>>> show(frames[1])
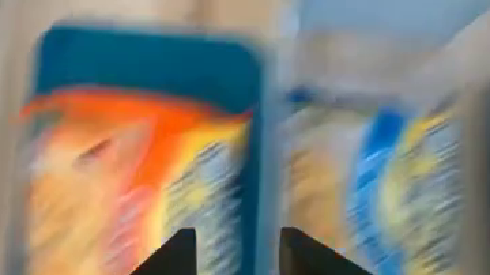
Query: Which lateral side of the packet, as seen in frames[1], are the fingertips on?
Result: Right
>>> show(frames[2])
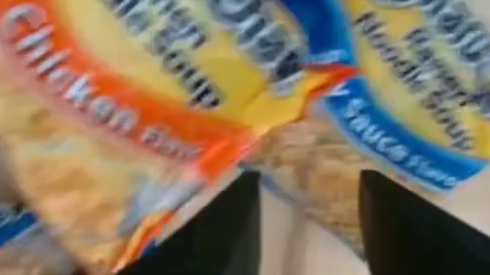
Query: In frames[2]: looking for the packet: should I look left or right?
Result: Right
